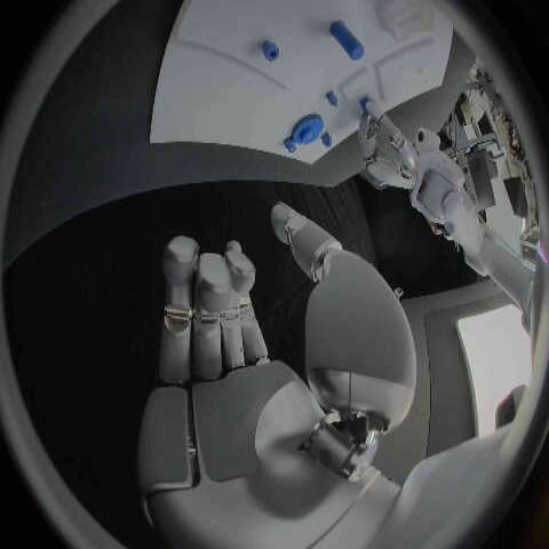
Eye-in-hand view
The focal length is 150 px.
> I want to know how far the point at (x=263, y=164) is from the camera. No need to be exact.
It's 32 cm away.
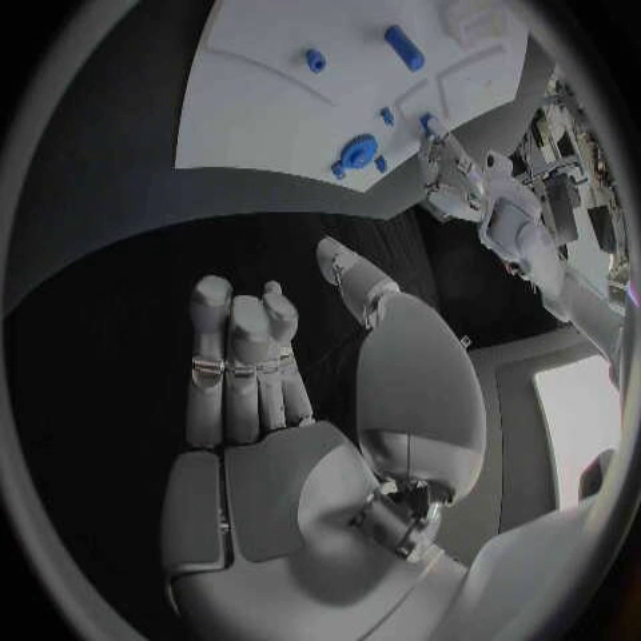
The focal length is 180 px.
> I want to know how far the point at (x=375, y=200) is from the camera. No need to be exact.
It's 49 cm away.
